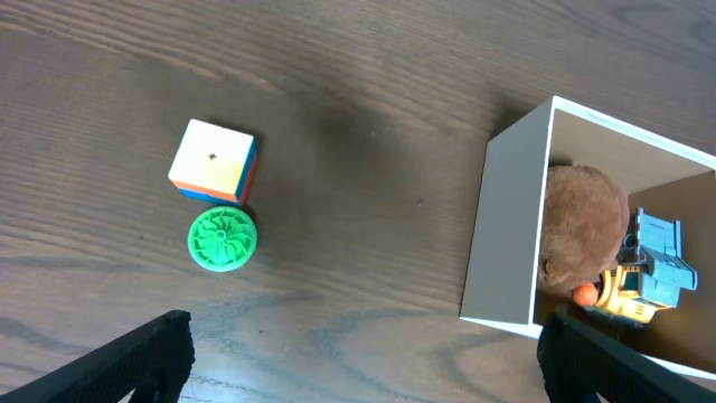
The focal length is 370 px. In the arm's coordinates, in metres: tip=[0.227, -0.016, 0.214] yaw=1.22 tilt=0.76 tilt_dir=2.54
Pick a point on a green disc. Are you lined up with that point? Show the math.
Green disc: pixel (222, 239)
Going straight down, the gripper lands at: (296, 311)
Gap right in the image ≈ -0.063 m
Gap up in the image ≈ 0.054 m
Image right, in the arm's axes = (cos(yaw), sin(yaw)) = (cos(1.22), sin(1.22)) = (0.344, 0.939)
Image up, in the arm's axes = (-sin(yaw), cos(yaw)) = (-0.939, 0.344)
Move = gap right × image right + gap up × image up = -0.063 × (0.344, 0.939) + 0.054 × (-0.939, 0.344) = (-0.072, -0.041) m
New position = tip + move = (0.227, -0.016) + (-0.072, -0.041) = (0.155, -0.057) m
Length of the move = √((-0.072)² + (-0.041)²) = 0.083 m
Lined up (within 0.02 m)? 0.083 ≥ 0.02, so no
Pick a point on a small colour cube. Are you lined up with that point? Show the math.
Small colour cube: pixel (213, 169)
Going straight down, the gripper lands at: (296, 311)
Gap right in the image ≈ -0.071 m
Gap up in the image ≈ 0.102 m
Image right, in the arm's axes = (cos(yaw), sin(yaw)) = (cos(1.22), sin(1.22)) = (0.344, 0.939)
Image up, in the arm's axes = (-sin(yaw), cos(yaw)) = (-0.939, 0.344)
Move = gap right × image right + gap up × image up = -0.071 × (0.344, 0.939) + 0.102 × (-0.939, 0.344) = (-0.120, -0.032) m
New position = tip + move = (0.227, -0.016) + (-0.120, -0.032) = (0.107, -0.048) m
Length of the move = √((-0.120)² + (-0.032)²) = 0.124 m
Lined up (within 0.02 m)? 0.124 ≥ 0.02, so no
